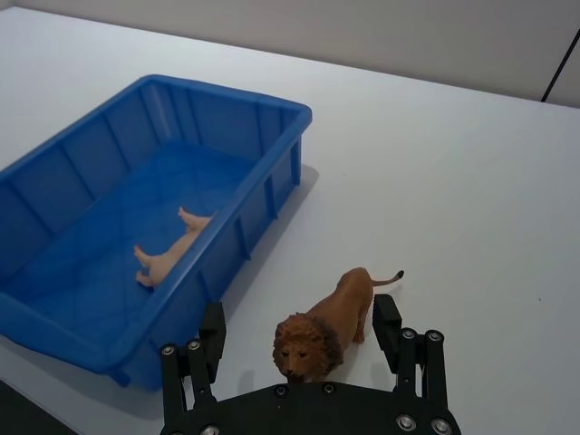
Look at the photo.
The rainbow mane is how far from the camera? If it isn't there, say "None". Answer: None
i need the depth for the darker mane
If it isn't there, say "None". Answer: ~6.8 inches
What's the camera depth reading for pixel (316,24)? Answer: ~19.4 inches
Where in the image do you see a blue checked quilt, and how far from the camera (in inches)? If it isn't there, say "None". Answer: None
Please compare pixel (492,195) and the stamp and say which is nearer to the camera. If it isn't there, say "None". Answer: None
